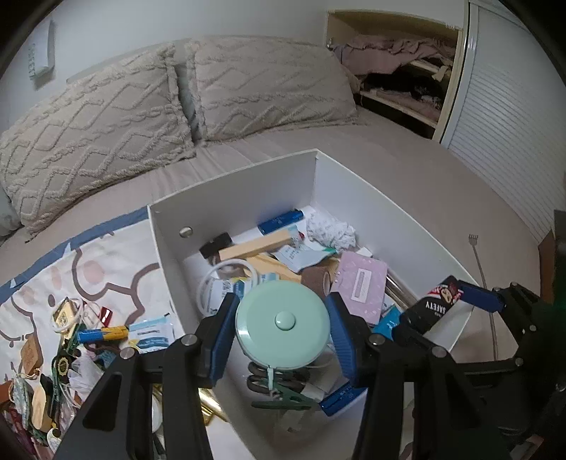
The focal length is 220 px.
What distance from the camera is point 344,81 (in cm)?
70.7

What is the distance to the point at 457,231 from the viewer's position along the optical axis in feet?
1.266

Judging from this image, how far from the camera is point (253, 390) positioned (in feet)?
0.546

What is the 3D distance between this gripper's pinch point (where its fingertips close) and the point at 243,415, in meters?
0.107

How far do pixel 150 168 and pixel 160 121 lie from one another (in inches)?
5.53

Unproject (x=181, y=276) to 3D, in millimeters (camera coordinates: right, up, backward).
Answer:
(-136, -45, -274)

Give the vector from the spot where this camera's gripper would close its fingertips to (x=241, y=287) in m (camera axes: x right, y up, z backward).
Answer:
(-0.044, -0.014, -0.106)

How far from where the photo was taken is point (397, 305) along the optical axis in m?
0.241

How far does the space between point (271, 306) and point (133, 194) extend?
52.3 cm

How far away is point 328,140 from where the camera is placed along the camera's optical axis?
2.072 ft

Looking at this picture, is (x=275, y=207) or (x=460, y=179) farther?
(x=460, y=179)

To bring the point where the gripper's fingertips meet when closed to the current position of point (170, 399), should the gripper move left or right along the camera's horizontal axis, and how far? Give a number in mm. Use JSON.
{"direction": "left", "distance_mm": 33}

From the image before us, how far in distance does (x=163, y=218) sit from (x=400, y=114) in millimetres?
1101

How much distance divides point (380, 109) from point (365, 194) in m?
0.961

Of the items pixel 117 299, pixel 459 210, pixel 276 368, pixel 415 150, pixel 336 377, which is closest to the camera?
pixel 276 368

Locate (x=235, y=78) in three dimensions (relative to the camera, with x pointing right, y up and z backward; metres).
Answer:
(-0.135, 0.491, -0.504)

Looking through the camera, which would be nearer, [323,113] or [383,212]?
[383,212]

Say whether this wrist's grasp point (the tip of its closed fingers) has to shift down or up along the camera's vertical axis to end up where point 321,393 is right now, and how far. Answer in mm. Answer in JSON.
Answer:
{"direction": "down", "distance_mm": 106}

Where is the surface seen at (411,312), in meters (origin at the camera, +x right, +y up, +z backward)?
(0.095, -0.050, -0.131)

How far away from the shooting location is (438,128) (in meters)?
0.650

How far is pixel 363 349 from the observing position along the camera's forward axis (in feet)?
0.234

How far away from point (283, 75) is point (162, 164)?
0.490 m

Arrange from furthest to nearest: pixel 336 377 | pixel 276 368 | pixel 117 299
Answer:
pixel 117 299
pixel 336 377
pixel 276 368

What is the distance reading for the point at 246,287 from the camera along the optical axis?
9.18 inches

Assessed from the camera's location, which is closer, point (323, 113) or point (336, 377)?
point (336, 377)

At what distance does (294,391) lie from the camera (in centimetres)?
16.3

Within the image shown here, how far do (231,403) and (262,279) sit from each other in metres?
0.140
